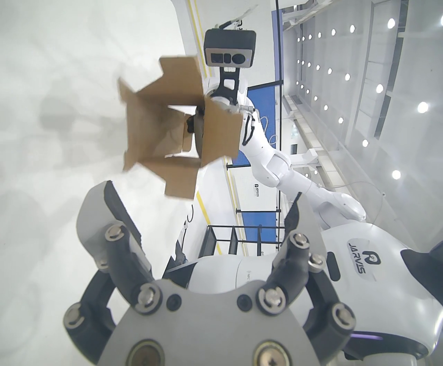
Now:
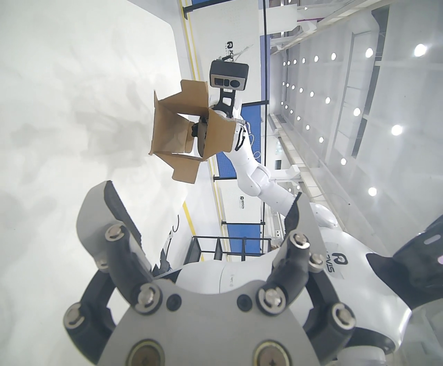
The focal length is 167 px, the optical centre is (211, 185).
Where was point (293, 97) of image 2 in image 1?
[309, 76]
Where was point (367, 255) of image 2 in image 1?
[402, 252]
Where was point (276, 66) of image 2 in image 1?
[290, 43]
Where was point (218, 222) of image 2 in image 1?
[233, 210]
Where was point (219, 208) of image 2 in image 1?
[233, 197]
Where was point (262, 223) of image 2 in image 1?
[278, 210]
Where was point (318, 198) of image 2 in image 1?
[338, 183]
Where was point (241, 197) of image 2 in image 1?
[256, 185]
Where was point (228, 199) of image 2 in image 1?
[242, 186]
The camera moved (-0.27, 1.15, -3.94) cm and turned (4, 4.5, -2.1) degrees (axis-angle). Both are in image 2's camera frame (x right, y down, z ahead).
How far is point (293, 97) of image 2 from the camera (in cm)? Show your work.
In image 1: (309, 76)
Lens distortion: too large to triangulate
Estimated depth ≈ 608.9 cm
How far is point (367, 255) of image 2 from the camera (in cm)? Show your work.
In image 1: (402, 252)
Lens distortion: too large to triangulate
Estimated depth ≈ 39.4 cm
